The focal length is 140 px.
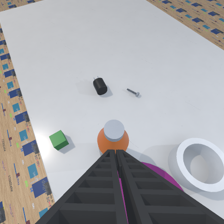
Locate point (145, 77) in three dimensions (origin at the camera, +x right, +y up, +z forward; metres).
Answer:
(0.109, 0.112, 0.464)

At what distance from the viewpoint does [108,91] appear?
0.434m

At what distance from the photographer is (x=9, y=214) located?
0.838 meters

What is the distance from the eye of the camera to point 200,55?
51.8 centimetres

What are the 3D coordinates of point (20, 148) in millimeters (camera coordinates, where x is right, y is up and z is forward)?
(-697, -277, 1028)

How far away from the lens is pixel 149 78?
463mm

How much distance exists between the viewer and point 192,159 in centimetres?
34.6

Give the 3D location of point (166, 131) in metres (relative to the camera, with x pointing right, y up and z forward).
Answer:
(0.139, -0.050, 0.377)

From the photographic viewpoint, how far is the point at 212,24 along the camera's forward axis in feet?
6.045

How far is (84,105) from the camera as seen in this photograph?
1.337ft

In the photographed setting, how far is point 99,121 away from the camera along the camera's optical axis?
0.385 meters

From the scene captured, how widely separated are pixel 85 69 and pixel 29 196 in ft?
3.013

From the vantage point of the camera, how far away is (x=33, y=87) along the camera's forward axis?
1.426 feet

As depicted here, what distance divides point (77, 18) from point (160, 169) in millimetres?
700

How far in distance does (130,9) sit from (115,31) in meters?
0.199
